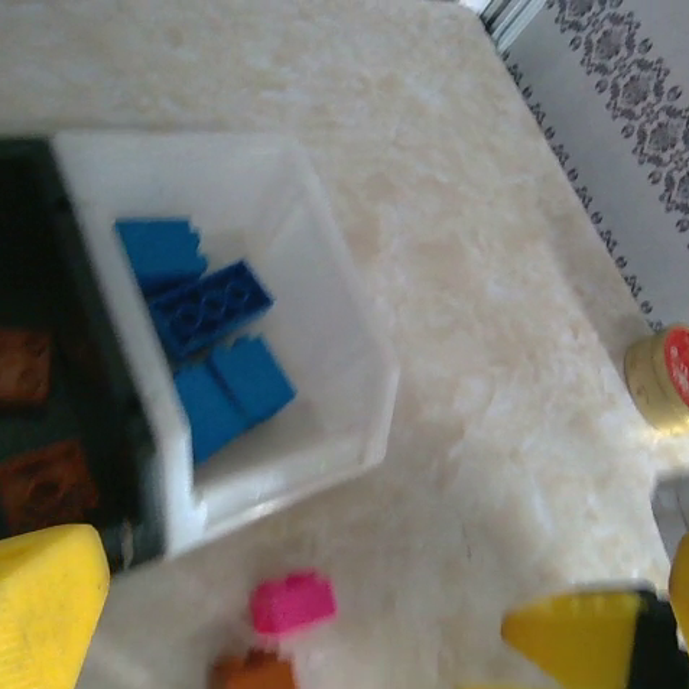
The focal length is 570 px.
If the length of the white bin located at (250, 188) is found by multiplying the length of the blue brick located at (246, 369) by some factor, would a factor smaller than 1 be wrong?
Yes.
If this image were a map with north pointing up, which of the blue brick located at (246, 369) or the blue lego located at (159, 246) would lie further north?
The blue lego.
